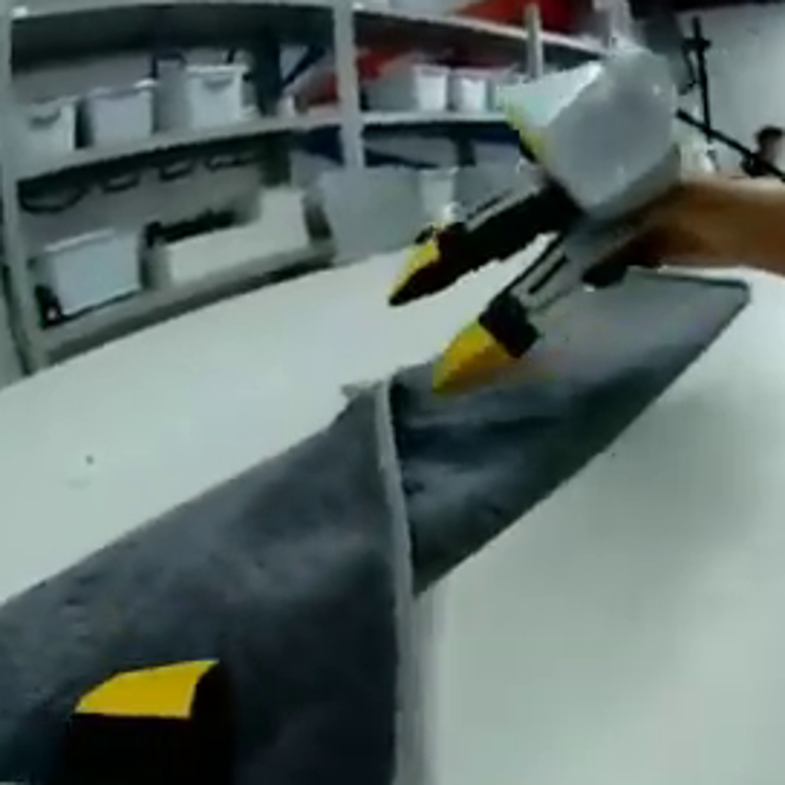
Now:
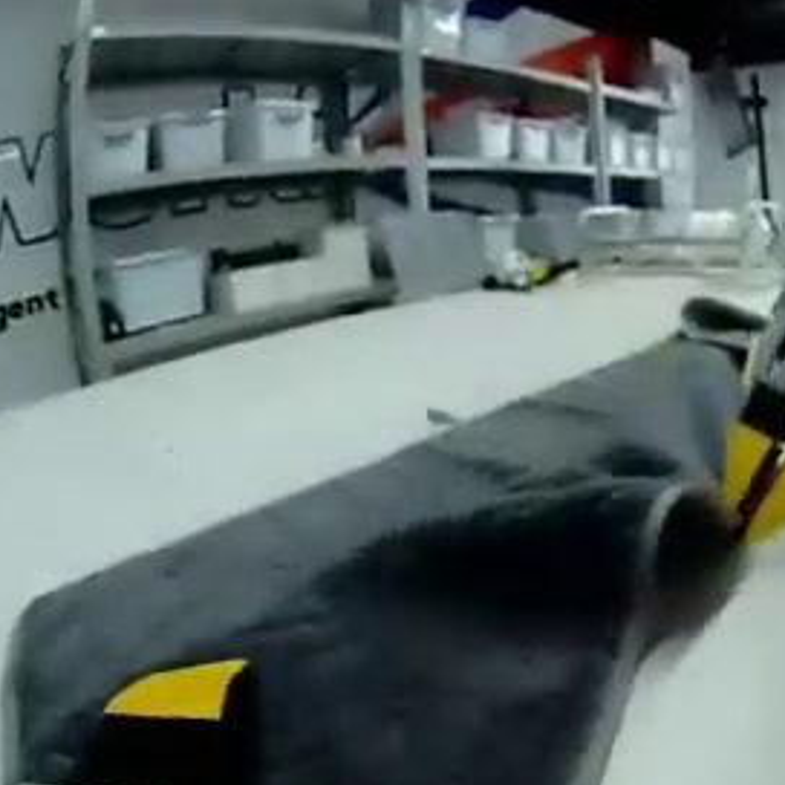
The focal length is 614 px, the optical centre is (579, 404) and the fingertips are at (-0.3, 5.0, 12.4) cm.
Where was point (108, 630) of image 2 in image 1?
[14, 672]
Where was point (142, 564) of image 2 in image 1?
[49, 591]
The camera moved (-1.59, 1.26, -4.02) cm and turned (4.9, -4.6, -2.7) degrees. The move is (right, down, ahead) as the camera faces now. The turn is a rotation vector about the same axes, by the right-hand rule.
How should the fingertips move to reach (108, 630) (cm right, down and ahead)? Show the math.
Match in image 1: (14, 672)
Lens distortion: too large to triangulate
Depth ~ 19.9 cm
Right of the camera ~ -21.0 cm
Down from the camera ~ 10.1 cm
Offset = (right, down, depth) - fingertips = (-21.0, 10.1, 19.9) - (-0.3, 5.0, 12.4) = (-20.7, 5.1, 7.5) cm
Is that point where the fingertips would close? no
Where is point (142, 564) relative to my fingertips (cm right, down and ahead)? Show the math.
Match in image 1: (49, 591)
Lens distortion: too large to triangulate
Depth ~ 25.8 cm
Right of the camera ~ -23.2 cm
Down from the camera ~ 8.5 cm
Offset = (right, down, depth) - fingertips = (-23.2, 8.5, 25.8) - (-0.3, 5.0, 12.4) = (-22.9, 3.5, 13.4) cm
Is that point where the fingertips would close? no
